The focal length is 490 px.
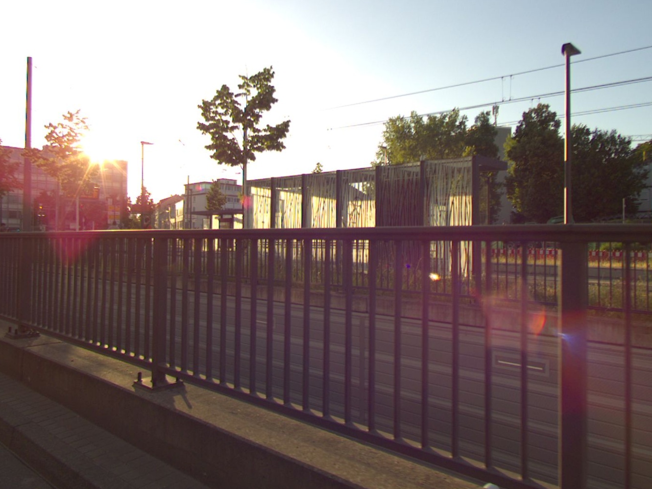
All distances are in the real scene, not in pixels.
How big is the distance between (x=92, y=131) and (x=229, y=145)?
9.87m

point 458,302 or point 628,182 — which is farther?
point 628,182

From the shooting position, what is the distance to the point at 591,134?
5640 cm

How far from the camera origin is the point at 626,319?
6.13m

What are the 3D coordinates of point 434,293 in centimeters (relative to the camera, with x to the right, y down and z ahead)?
(169, 73, 774)

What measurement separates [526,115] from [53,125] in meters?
59.8

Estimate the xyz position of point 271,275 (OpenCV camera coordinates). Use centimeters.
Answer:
(-114, 62, 1018)

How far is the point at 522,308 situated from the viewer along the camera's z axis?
7.04 m

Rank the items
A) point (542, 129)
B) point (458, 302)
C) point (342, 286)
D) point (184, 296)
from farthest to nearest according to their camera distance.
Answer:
point (542, 129)
point (184, 296)
point (342, 286)
point (458, 302)

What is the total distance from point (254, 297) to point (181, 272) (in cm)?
292

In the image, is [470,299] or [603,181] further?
[603,181]

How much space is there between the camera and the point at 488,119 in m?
66.8

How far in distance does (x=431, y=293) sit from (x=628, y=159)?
54041 millimetres

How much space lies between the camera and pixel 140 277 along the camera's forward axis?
42.3ft

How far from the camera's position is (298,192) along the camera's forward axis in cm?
1341

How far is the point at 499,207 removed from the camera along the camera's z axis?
1.74 metres

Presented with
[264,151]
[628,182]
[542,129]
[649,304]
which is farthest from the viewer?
[542,129]

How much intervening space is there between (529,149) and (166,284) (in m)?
57.5

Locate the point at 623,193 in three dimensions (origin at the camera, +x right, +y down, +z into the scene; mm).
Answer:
(30748, -5194, 51996)

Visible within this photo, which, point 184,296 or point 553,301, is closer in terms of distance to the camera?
point 553,301

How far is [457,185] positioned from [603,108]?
8284mm

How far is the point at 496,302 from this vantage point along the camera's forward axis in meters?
7.78

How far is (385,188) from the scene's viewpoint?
11.8 m
